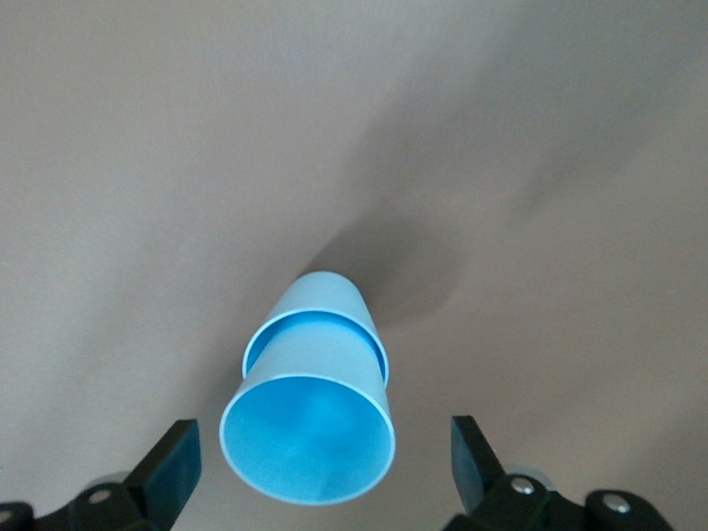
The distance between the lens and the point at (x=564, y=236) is 11.3 inches.
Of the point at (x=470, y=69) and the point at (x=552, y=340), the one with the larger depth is the point at (x=552, y=340).
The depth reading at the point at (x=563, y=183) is 10.8 inches.
